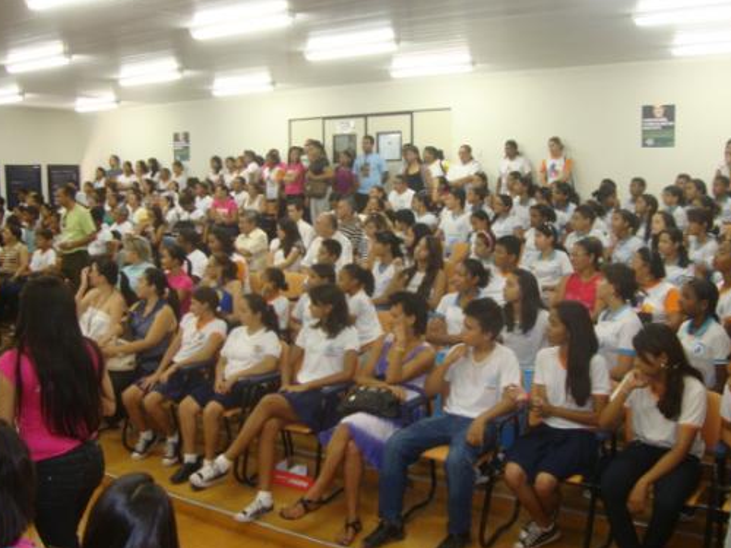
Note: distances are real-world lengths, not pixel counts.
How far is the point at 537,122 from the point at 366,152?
268 cm

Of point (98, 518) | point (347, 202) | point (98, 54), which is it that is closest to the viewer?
point (98, 518)

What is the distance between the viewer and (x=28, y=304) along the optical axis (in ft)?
8.51

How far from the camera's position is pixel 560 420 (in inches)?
146

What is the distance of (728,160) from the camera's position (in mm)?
9392

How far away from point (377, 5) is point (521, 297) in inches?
142

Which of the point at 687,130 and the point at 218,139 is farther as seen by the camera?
the point at 218,139

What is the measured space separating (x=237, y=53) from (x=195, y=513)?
6.66 metres

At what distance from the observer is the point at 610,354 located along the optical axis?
4.32 meters

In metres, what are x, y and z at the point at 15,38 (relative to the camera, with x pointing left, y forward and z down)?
(3.95, 8.52, -2.66)

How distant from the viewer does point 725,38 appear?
8.64m

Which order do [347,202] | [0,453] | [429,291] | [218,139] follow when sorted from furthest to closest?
[218,139] → [347,202] → [429,291] → [0,453]

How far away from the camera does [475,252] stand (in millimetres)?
6293

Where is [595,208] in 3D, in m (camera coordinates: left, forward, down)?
(-2.51, 8.14, -0.72)

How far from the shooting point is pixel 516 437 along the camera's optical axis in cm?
397

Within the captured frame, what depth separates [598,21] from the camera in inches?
302

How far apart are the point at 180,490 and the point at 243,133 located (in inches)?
438

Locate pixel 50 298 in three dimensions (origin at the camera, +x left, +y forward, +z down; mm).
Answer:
(1082, 2587, 86)

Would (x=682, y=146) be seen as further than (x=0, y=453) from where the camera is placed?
Yes

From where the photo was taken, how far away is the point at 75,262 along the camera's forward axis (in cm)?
871

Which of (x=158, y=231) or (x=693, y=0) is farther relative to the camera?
(x=158, y=231)

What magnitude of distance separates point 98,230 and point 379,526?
7.61 meters

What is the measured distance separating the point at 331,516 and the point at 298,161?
819cm
